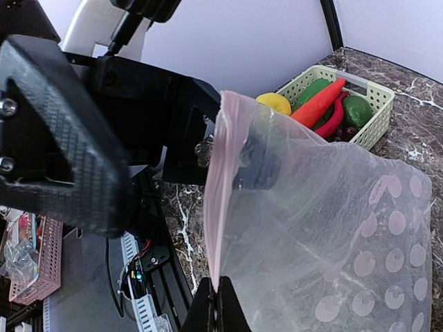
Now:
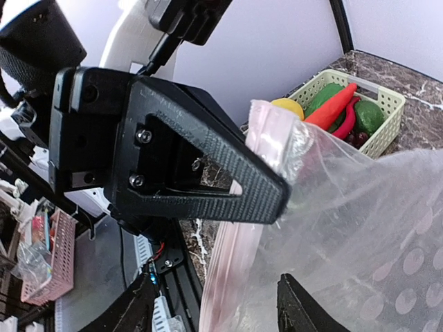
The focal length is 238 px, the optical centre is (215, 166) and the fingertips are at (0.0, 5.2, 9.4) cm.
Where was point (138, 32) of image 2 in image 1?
[103, 12]
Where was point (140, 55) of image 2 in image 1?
[105, 36]
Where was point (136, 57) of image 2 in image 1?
[99, 38]
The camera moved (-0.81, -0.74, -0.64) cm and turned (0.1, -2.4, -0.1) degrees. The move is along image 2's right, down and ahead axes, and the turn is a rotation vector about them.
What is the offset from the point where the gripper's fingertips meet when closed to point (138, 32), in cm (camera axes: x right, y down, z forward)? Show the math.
Same point in image 1: (103, 12)
Lens distortion: too large to triangulate
Estimated depth ≈ 10.6 cm
Right of the camera ≈ -4.0 cm
Down from the camera ≈ -7.0 cm
Offset = (right, down, depth) - fingertips = (-4.0, -7.0, 10.6) - (0.0, 5.2, 9.4) = (-4.0, -12.2, 1.2) cm
If I closed now, would that point be between the fingertips? no
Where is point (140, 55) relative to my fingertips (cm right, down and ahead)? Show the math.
Same point in image 1: (105, 36)
Lens distortion: too large to triangulate
Estimated depth ≈ 11.2 cm
Right of the camera ≈ -3.9 cm
Down from the camera ≈ -5.9 cm
Offset = (right, down, depth) - fingertips = (-3.9, -5.9, 11.2) - (0.0, 5.2, 9.4) = (-3.9, -11.1, 1.8) cm
If I closed now, would that point be between the fingertips? no
